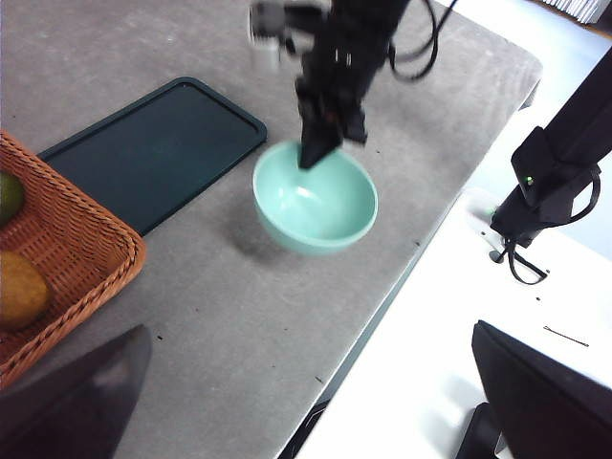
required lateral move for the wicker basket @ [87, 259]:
left
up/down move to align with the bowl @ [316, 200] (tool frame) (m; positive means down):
0.07
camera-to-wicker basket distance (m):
0.44
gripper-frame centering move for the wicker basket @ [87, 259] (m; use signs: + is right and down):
-0.23, 0.11
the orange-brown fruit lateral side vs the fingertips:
left
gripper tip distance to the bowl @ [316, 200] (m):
0.39
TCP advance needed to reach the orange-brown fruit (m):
0.22
